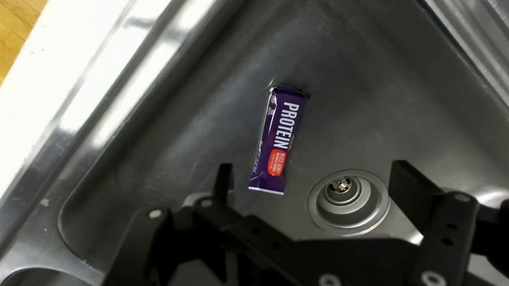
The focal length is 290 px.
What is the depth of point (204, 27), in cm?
20.3
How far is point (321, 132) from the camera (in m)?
0.362
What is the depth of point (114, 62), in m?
0.198
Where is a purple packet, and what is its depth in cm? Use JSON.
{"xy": [288, 99], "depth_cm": 32.7}
